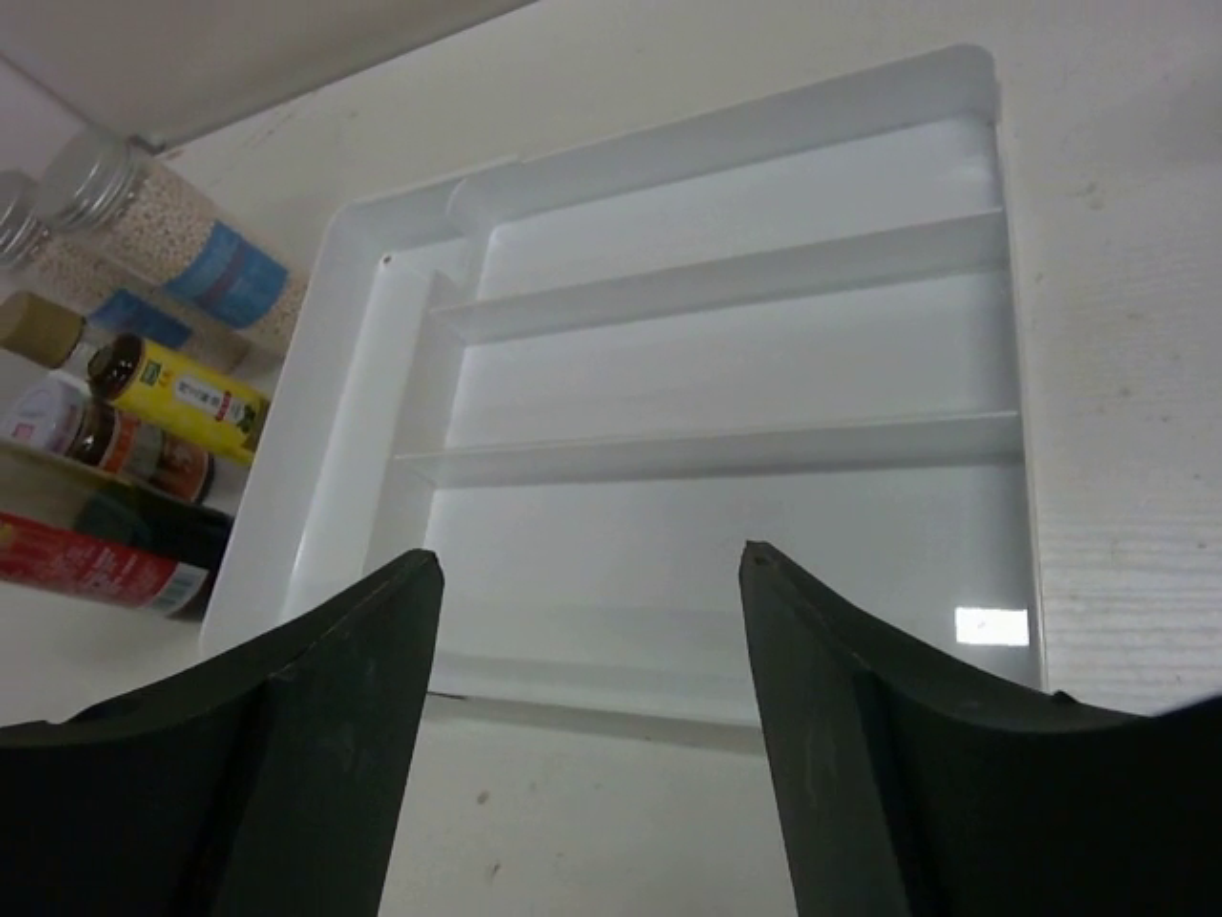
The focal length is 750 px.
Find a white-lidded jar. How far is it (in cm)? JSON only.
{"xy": [107, 195], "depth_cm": 36.1}
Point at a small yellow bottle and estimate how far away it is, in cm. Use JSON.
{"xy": [142, 377], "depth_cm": 36.3}
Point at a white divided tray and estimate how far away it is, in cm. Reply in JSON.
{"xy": [592, 367], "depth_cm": 35.9}
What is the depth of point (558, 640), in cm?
31.4
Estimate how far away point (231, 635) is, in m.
0.367
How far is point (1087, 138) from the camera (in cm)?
29.3
